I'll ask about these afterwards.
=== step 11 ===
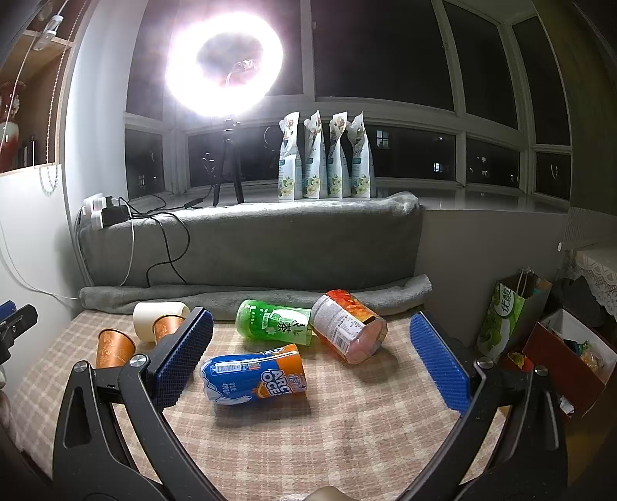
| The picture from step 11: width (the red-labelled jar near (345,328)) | 75mm |
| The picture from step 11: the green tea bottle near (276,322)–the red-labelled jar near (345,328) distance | 106mm |
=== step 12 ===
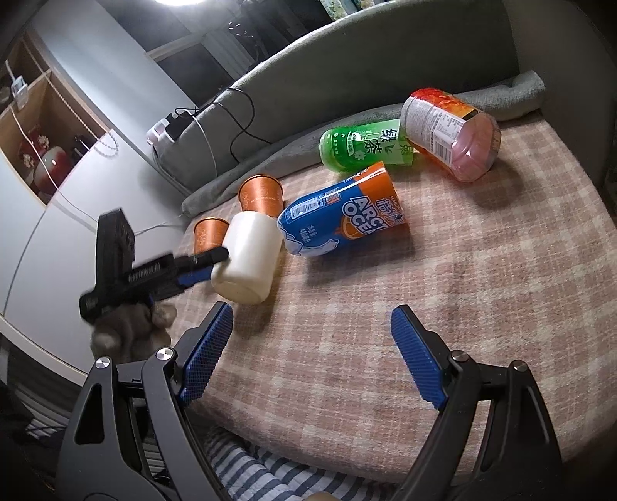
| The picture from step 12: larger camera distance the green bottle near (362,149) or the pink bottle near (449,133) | The green bottle |
